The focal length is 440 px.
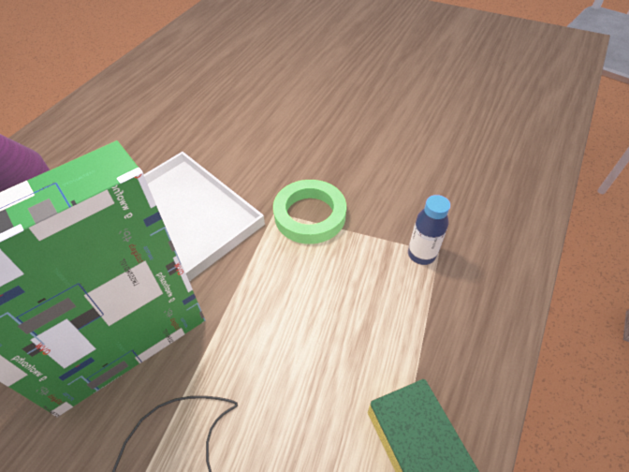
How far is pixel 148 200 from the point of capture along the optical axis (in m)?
0.40

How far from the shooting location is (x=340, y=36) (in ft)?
3.44

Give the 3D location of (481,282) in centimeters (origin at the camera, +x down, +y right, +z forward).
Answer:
(6.5, 23.4, 63.0)

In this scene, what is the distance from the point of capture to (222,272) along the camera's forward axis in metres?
0.64

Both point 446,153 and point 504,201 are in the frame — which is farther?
point 446,153

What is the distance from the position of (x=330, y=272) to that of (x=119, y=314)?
0.29 meters

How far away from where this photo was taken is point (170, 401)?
0.52 m

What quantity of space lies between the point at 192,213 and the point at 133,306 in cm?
25.6

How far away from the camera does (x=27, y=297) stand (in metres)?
0.38

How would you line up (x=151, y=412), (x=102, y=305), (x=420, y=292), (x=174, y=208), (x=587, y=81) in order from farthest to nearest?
1. (x=587, y=81)
2. (x=174, y=208)
3. (x=420, y=292)
4. (x=151, y=412)
5. (x=102, y=305)

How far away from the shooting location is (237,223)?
2.274 feet

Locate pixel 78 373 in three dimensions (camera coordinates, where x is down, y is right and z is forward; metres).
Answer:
(0.155, -0.268, 0.486)

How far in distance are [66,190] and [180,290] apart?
0.626 ft

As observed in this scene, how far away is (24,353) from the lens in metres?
0.41

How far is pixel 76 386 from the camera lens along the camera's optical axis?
0.50m

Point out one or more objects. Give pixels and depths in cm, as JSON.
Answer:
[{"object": "bottle", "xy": [430, 230], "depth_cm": 58.7}, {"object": "box", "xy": [47, 280], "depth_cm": 37.8}]

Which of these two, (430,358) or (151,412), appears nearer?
(151,412)

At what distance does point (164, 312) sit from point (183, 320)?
0.04m
